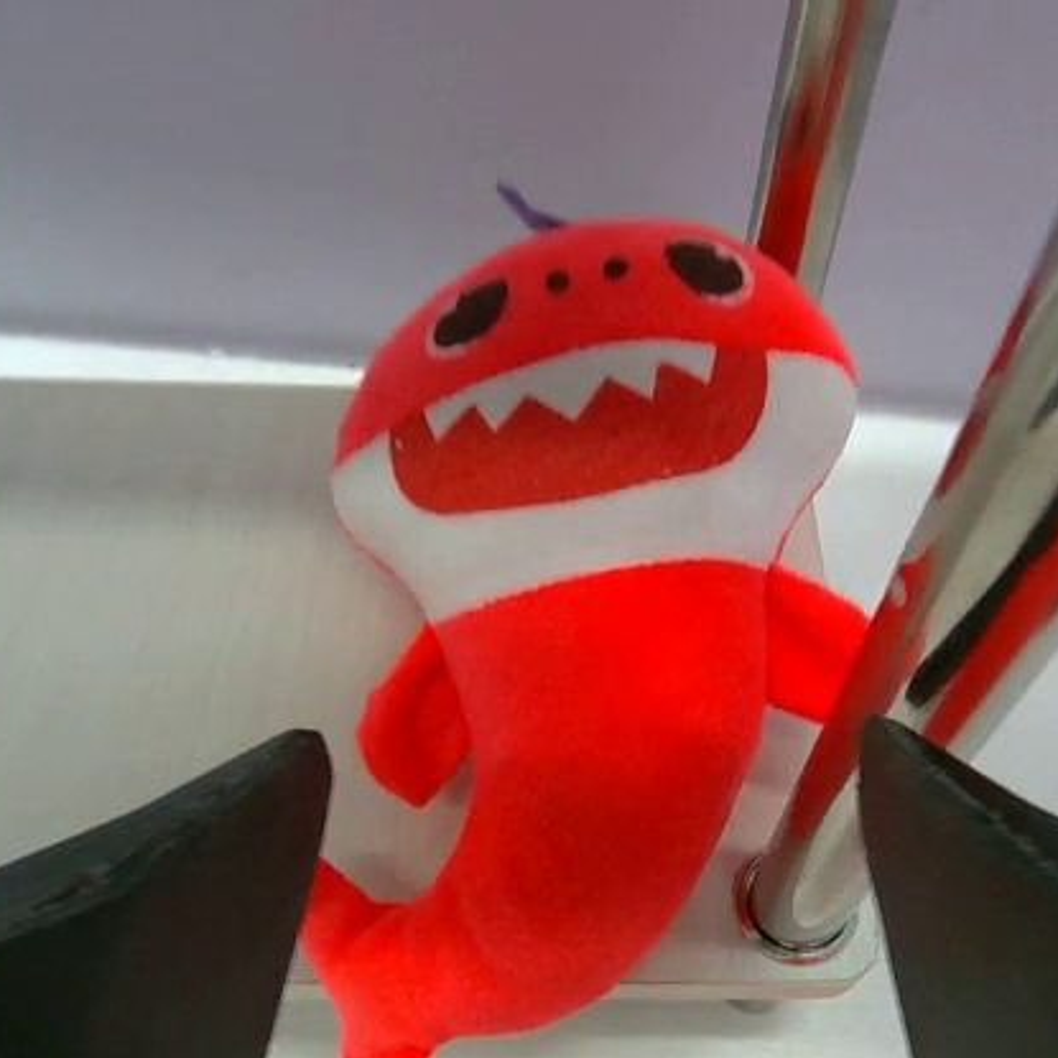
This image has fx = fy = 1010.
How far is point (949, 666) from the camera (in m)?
0.14
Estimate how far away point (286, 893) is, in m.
0.13
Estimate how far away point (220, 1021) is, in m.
0.11
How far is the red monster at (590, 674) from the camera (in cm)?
23.2
